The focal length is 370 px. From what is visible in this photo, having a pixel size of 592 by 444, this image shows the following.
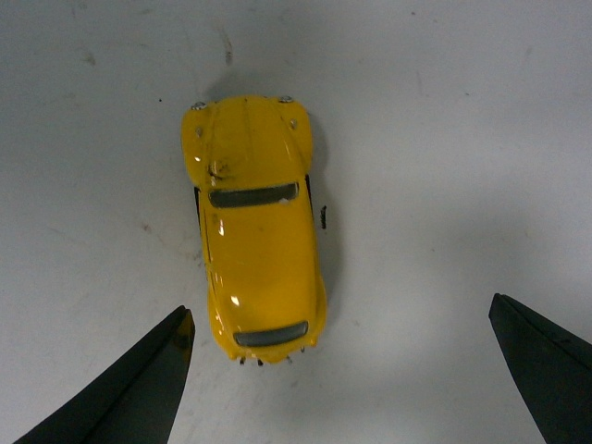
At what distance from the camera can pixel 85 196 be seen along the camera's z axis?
0.459 feet

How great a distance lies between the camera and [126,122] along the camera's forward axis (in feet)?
0.463

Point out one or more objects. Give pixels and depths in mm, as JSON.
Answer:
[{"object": "toy", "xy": [254, 227], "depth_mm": 120}]

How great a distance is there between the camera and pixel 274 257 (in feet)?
0.400

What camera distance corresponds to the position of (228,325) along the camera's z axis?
12.3cm

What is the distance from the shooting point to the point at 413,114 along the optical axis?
0.551 ft

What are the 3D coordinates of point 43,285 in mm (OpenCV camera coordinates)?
(-97, 23, 140)

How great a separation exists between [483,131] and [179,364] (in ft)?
0.542

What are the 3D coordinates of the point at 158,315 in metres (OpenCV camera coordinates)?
(-0.056, 0.036, 0.148)

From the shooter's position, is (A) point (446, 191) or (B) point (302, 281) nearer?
(B) point (302, 281)

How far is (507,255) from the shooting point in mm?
182

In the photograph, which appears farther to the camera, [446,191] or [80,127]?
[446,191]

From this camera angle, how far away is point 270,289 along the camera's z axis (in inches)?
4.81

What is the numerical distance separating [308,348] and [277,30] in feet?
0.452

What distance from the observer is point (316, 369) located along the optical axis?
6.61 inches

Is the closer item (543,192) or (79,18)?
(79,18)

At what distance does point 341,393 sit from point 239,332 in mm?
76

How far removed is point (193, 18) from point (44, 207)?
0.305ft
